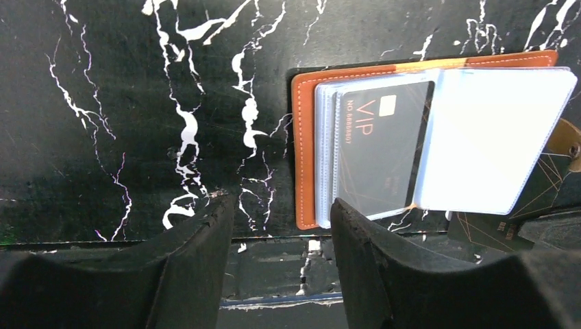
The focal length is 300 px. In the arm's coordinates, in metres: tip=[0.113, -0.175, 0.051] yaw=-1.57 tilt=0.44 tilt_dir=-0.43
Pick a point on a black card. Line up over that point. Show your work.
Black card: pixel (381, 121)
Spot straight below the gripper: (269, 168)
Gap right in the picture ~ 0.059 m
Gap up in the picture ~ 0.033 m
Picture right, in the arm's axes = (cos(yaw), sin(yaw)) = (cos(-1.57), sin(-1.57)) = (0.001, -1.000)
Picture up, in the arm's axes = (-sin(yaw), cos(yaw)) = (1.000, 0.001)
Move = gap right * picture right + gap up * picture up = 0.059 * (0.001, -1.000) + 0.033 * (1.000, 0.001) = (0.033, -0.059) m
New position = tip + move = (0.113, -0.175) + (0.033, -0.059) = (0.146, -0.234) m
Length of the move = sqrt(0.033**2 + (-0.059)**2) = 0.068 m
Lined up already (within 0.02 m)? 0.068 >= 0.02, so no
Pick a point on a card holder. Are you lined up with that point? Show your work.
Card holder: pixel (535, 58)
Spot straight below the gripper: (269, 168)
Gap right in the picture ~ 0.160 m
Gap up in the picture ~ 0.062 m
Picture right, in the arm's axes = (cos(yaw), sin(yaw)) = (cos(-1.57), sin(-1.57)) = (0.001, -1.000)
Picture up, in the arm's axes = (-sin(yaw), cos(yaw)) = (1.000, 0.001)
Move = gap right * picture right + gap up * picture up = 0.160 * (0.001, -1.000) + 0.062 * (1.000, 0.001) = (0.062, -0.160) m
New position = tip + move = (0.113, -0.175) + (0.062, -0.160) = (0.175, -0.335) m
Length of the move = sqrt(0.062**2 + (-0.160)**2) = 0.172 m
Lined up (within 0.02 m)? 0.172 >= 0.02, so no
